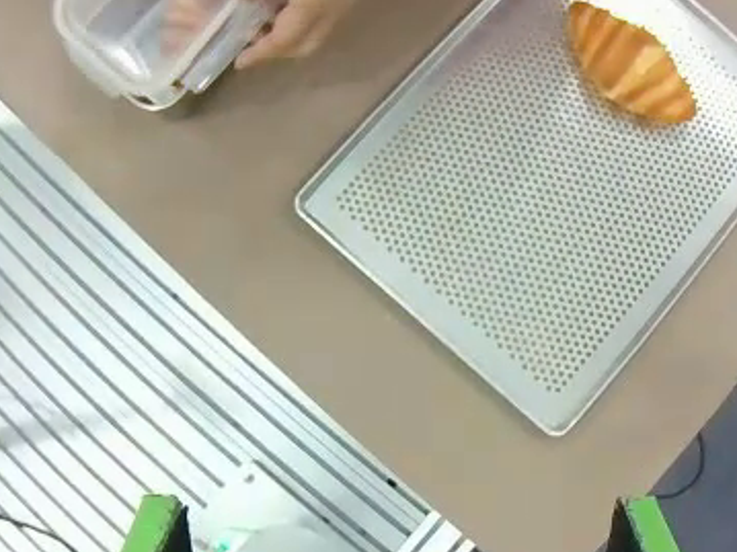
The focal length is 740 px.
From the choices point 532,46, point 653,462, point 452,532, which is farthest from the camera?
point 452,532

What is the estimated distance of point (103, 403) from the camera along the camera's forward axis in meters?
0.776

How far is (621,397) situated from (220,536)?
42.3 cm

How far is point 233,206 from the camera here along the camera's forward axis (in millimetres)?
650

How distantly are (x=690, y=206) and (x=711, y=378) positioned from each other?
0.156 meters

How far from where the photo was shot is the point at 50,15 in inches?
26.92

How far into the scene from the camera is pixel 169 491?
0.761m

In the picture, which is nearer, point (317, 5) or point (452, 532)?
point (317, 5)

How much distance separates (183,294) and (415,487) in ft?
1.089

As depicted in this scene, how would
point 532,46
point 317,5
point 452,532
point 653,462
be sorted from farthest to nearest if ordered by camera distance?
point 452,532 → point 532,46 → point 653,462 → point 317,5

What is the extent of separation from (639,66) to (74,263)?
618 mm

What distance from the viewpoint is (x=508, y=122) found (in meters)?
0.645

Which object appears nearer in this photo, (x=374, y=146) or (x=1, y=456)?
(x=374, y=146)

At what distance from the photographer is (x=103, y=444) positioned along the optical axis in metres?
0.771

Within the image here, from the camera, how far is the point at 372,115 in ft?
2.125

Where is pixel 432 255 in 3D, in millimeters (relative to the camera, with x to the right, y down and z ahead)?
(54, -18, 634)

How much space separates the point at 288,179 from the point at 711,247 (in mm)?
380

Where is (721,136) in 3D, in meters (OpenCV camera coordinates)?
(0.327, -0.133, 0.633)

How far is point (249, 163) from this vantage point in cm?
65.4

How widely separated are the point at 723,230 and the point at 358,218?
0.327 metres

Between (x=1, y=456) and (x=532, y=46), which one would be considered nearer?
(x=532, y=46)

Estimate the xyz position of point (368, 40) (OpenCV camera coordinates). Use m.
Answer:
(-0.001, -0.217, 0.661)

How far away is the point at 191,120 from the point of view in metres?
0.661
